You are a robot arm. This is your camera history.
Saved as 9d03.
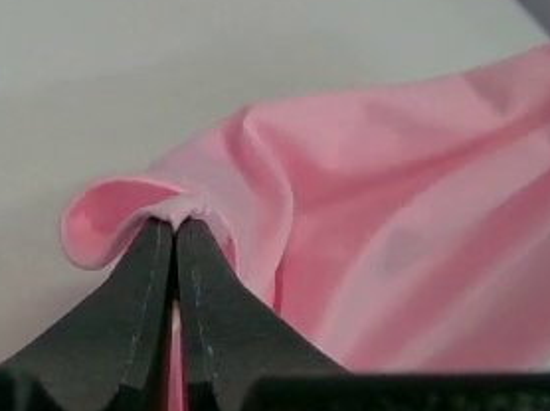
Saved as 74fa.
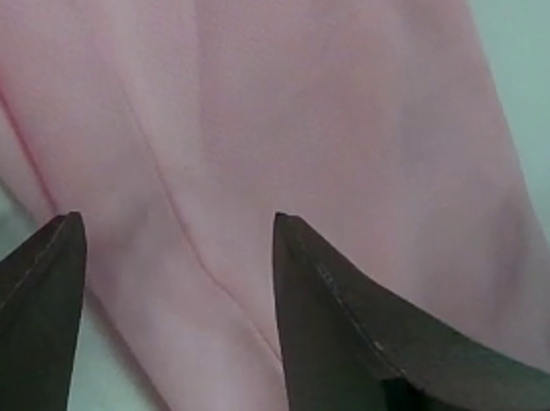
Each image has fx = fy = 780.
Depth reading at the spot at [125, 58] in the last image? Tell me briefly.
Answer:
Roughly 16.0 centimetres from the viewpoint.
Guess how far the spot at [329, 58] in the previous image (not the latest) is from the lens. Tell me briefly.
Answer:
67.3 centimetres from the camera.
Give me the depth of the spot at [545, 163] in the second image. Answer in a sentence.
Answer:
Its depth is about 32.7 centimetres.
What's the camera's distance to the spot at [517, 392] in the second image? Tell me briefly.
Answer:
Around 7.2 centimetres.
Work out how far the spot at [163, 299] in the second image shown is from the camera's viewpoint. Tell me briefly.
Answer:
About 17.4 centimetres from the camera.
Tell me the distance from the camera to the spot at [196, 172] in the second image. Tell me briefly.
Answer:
Roughly 17.7 centimetres.
